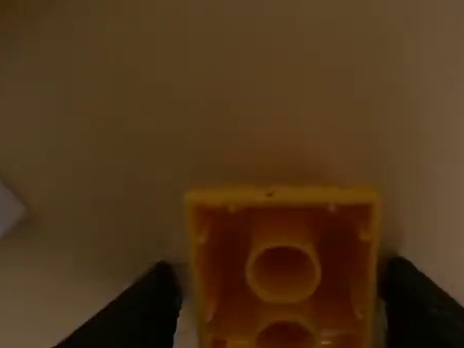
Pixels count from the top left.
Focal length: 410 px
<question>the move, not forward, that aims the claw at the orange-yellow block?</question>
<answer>0 millimetres right, then 19 millimetres up.</answer>
